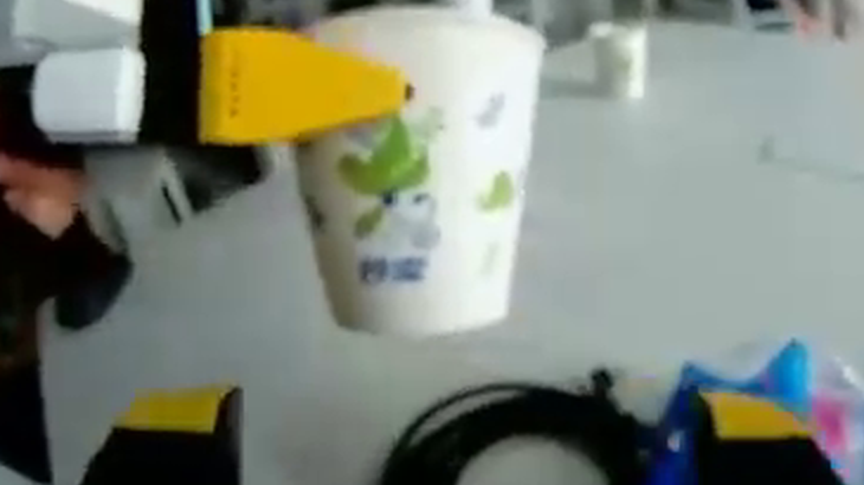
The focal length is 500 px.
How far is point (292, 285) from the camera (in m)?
0.357
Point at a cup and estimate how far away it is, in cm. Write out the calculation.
Pixel: (415, 190)
Edge pixels: (393, 334), (431, 2)
Apparent span = sqrt((431 - 393)^2 + (334 - 2)^2) = 334 px
Real span ≈ 8.5 cm
Depth = focal length * real span / apparent span = 500 * 8.5 / 334 = 12.7 cm
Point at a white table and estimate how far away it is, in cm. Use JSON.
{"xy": [862, 270], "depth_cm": 23.9}
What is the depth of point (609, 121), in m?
0.534
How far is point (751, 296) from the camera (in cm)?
25.3
